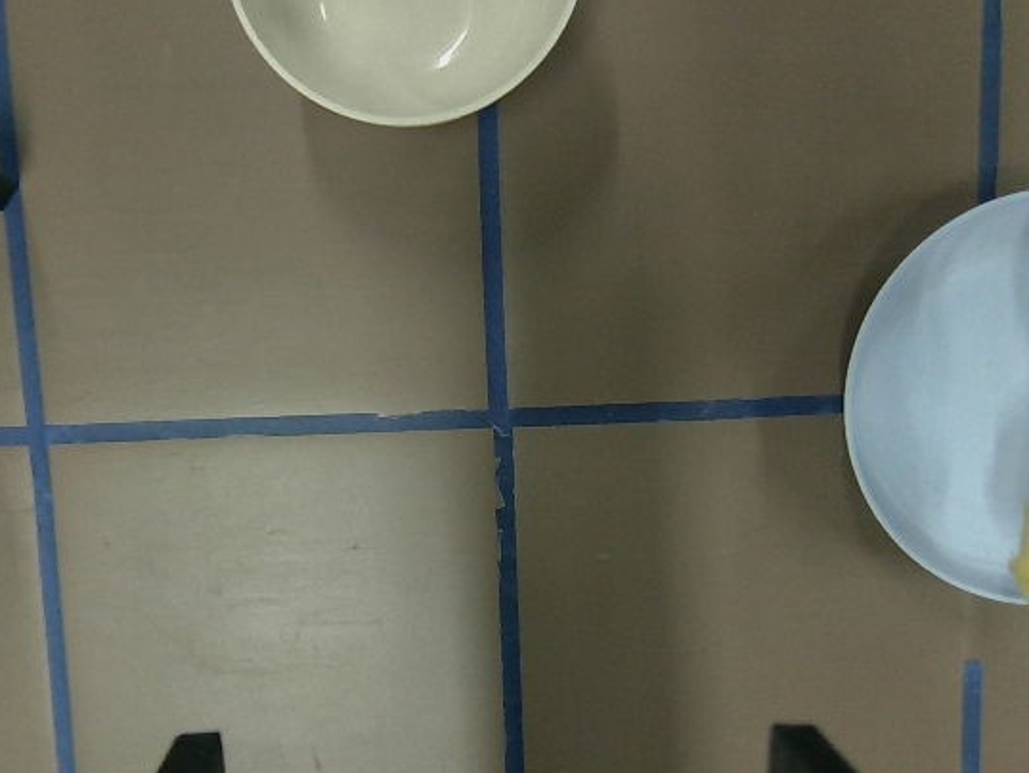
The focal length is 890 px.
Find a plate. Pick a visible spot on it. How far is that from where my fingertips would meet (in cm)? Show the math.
Where the fingertips would meet: at (490, 746), depth ≈ 16.0 cm
Plate: at (938, 377), depth ≈ 48.9 cm
Forward = object depth - fingertip depth = 48.9 - 16.0 = 32.9 cm
Right of the fingertips ≈ 27.2 cm
Down from the fingertips ≈ -8.5 cm
Total distance = √(forward² + right² + down²) = √(32.9² + 27.2² + (-8.5)²) = 43.5 cm
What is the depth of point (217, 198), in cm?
47.5
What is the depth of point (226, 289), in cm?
47.8
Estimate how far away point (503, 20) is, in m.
0.46
